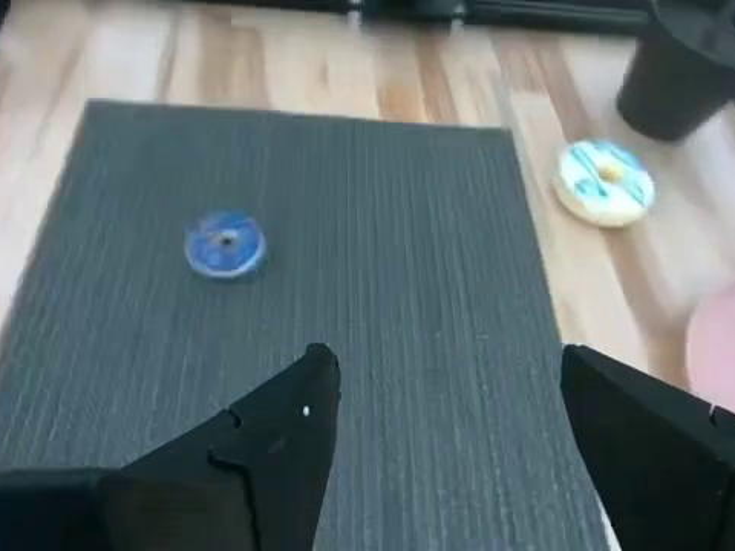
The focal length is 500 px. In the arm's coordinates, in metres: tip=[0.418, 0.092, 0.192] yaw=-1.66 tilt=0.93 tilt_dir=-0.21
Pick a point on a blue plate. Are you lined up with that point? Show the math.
Blue plate: at (224, 242)
Going straight down, the gripper lands at: (367, 498)
Error right in the image ≈ -0.105 m
Error up in the image ≈ 0.155 m
Image right, in the arm's axes = (cos(yaw), sin(yaw)) = (cos(-1.66), sin(-1.66)) = (-0.089, -0.996)
Image up, in the arm's axes = (-sin(yaw), cos(yaw)) = (0.996, -0.089)
Move = error right × image right + error up × image up = -0.105 × (-0.089, -0.996) + 0.155 × (0.996, -0.089) = (0.164, 0.091) m
New position = tip + move = (0.418, 0.092) + (0.164, 0.091) = (0.582, 0.183) m
Length of the move = √(0.164² + 0.091²) = 0.188 m
Lined up (within 0.02 m)? 0.188 ≥ 0.02, so no
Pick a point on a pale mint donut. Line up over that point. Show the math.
Pale mint donut: at (611, 204)
Going straight down, the gripper lands at: (367, 498)
Error right in the image ≈ 0.179 m
Error up in the image ≈ 0.216 m
Image right, in the arm's axes = (cos(yaw), sin(yaw)) = (cos(-1.66), sin(-1.66)) = (-0.089, -0.996)
Image up, in the arm's axes = (-sin(yaw), cos(yaw)) = (0.996, -0.089)
Move = error right × image right + error up × image up = 0.179 × (-0.089, -0.996) + 0.216 × (0.996, -0.089) = (0.199, -0.198) m
New position = tip + move = (0.418, 0.092) + (0.199, -0.198) = (0.617, -0.106) m
Length of the move = √(0.199² + (-0.198)²) = 0.281 m
Already lined up (within 0.02 m)? 0.281 ≥ 0.02, so no
